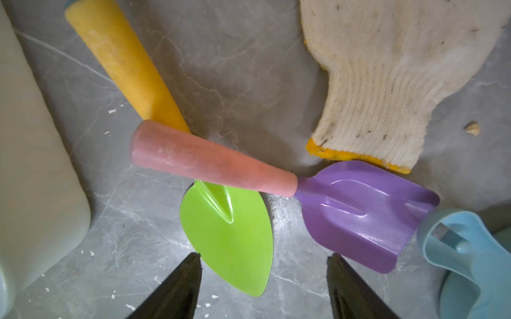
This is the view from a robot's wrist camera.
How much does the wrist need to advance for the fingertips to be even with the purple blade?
46 mm
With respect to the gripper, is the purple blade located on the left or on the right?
right
